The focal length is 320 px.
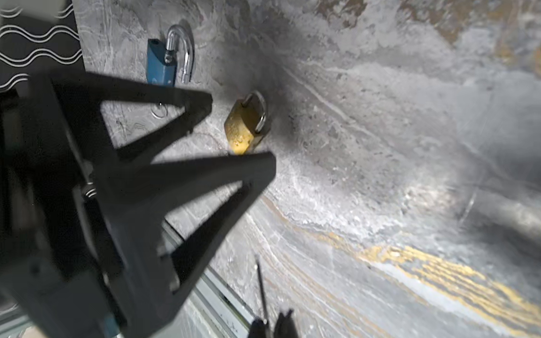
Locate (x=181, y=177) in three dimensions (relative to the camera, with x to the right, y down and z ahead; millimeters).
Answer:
(-32, 3, 118)

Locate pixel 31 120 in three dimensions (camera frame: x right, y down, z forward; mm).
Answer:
(-96, -19, 129)

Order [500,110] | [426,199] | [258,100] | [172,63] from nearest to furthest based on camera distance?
[500,110] < [426,199] < [258,100] < [172,63]

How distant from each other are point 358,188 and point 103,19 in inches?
17.23

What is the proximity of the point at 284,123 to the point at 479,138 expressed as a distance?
93 millimetres

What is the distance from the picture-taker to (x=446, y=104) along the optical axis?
101 millimetres

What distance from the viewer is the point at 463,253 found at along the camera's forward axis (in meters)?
0.109

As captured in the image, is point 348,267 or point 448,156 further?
point 348,267

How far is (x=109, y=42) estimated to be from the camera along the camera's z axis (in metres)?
0.424

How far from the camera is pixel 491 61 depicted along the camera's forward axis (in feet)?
0.291

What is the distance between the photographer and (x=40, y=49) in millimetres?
622

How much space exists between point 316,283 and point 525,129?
0.124 meters

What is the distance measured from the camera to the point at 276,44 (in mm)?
160

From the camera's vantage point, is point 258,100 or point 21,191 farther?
point 258,100

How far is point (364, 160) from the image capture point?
13.3 centimetres

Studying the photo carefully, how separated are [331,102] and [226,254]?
0.171 metres

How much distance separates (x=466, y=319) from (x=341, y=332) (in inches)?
2.83

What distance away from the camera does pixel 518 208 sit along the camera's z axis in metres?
0.093

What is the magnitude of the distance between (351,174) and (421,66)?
51 mm

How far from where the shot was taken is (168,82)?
269mm

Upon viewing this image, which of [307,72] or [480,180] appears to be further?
[307,72]

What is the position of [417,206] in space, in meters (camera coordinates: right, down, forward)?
(0.054, 0.013, 0.118)

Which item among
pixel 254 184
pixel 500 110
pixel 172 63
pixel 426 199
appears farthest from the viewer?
pixel 172 63
